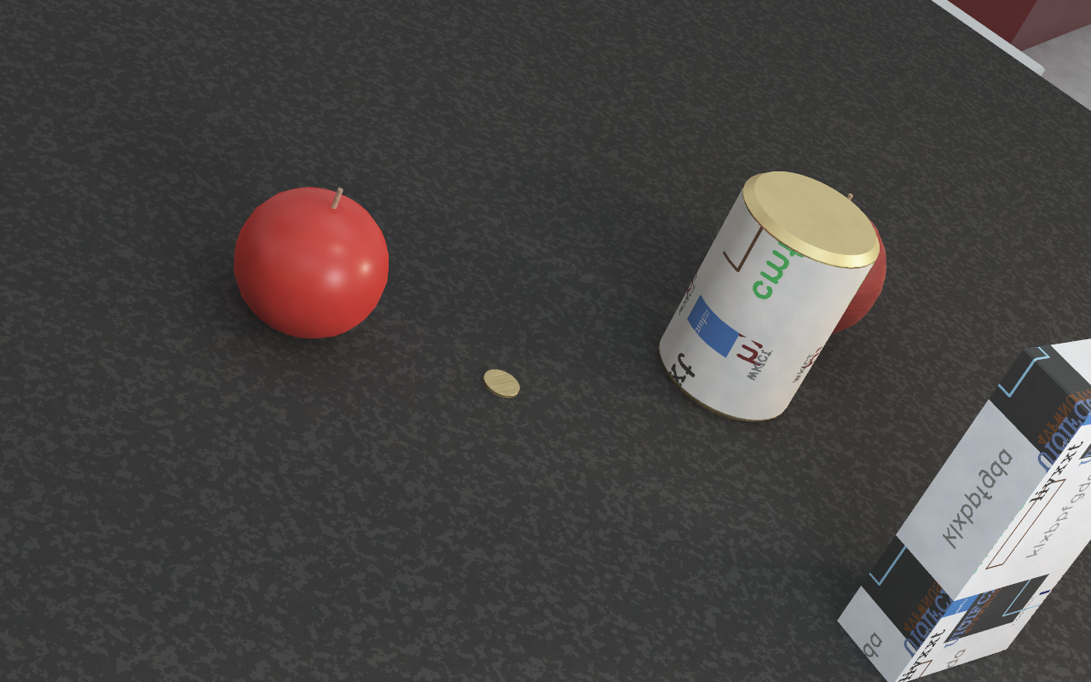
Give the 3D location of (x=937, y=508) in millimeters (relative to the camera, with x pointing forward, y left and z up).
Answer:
(822, -169, -72)

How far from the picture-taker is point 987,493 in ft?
2.628

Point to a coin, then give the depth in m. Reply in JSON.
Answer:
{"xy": [501, 384], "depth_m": 0.912}

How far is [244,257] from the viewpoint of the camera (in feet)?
2.800

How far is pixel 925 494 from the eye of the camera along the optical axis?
82.7 centimetres

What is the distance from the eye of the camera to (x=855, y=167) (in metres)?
1.247

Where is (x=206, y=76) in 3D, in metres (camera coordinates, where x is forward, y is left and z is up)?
(1.028, 0.183, 0.143)

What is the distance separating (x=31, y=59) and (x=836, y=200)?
416mm

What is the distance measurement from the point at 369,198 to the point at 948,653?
37.4 cm

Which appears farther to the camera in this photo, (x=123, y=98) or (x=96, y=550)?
(x=123, y=98)

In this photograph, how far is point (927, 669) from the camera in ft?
2.831

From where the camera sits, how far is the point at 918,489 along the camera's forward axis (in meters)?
0.983

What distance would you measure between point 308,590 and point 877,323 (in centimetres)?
45.7

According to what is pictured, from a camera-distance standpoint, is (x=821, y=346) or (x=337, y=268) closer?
(x=337, y=268)

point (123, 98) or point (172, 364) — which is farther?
point (123, 98)

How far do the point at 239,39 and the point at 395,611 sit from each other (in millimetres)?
425

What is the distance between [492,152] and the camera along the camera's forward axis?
1.082m

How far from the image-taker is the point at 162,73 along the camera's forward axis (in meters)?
1.013
